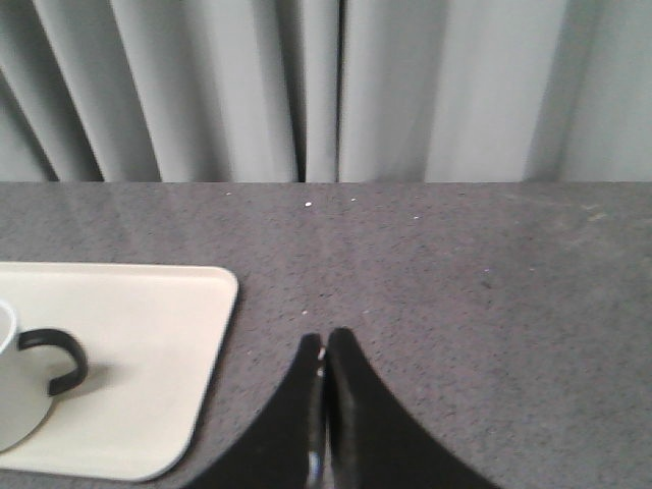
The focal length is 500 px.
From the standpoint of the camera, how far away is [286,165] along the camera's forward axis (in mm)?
654

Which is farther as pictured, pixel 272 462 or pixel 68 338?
pixel 68 338

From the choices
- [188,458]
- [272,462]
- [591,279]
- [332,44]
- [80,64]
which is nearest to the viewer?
[272,462]

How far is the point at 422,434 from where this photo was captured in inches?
2.84

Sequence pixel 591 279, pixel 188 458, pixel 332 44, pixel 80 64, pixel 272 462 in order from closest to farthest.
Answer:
1. pixel 272 462
2. pixel 188 458
3. pixel 591 279
4. pixel 332 44
5. pixel 80 64

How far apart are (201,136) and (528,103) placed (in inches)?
16.04

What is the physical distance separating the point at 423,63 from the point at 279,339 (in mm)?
360

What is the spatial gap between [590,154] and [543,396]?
0.379m

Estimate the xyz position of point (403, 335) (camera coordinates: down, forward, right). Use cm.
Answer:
(9.2, 44.8, 7.2)

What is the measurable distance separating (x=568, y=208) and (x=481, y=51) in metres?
0.207

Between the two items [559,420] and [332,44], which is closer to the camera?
[559,420]

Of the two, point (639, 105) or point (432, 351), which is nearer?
point (432, 351)

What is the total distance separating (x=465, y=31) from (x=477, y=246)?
242 millimetres

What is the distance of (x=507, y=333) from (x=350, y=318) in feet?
0.456

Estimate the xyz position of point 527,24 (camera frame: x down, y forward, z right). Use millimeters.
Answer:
(-219, 533, 215)

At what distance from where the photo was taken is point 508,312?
1.525 feet

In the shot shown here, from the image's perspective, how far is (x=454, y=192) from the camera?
0.624 metres

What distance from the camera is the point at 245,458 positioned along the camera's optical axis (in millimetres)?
67

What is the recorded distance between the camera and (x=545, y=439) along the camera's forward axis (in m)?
0.365

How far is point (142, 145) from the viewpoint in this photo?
705mm

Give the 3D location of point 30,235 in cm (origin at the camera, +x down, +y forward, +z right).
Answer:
(0.4, 59.9, -34.6)

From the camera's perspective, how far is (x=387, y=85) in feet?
1.914

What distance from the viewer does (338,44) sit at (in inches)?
22.12
